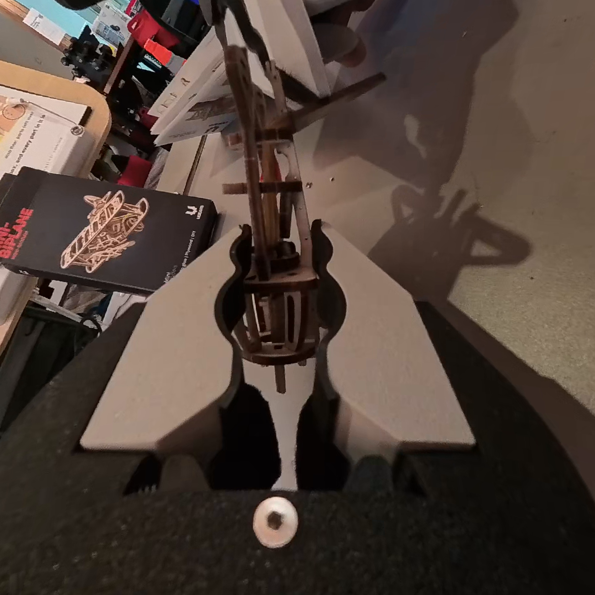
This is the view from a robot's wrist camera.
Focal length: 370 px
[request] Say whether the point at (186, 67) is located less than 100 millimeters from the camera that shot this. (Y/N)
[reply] N
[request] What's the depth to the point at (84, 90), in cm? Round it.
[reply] 39 centimeters
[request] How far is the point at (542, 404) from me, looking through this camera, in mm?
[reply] 106 millimeters
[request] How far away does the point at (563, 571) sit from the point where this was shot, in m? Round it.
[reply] 0.05 meters
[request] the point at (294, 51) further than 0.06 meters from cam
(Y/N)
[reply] Y
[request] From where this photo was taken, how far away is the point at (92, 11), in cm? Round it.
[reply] 451 centimeters
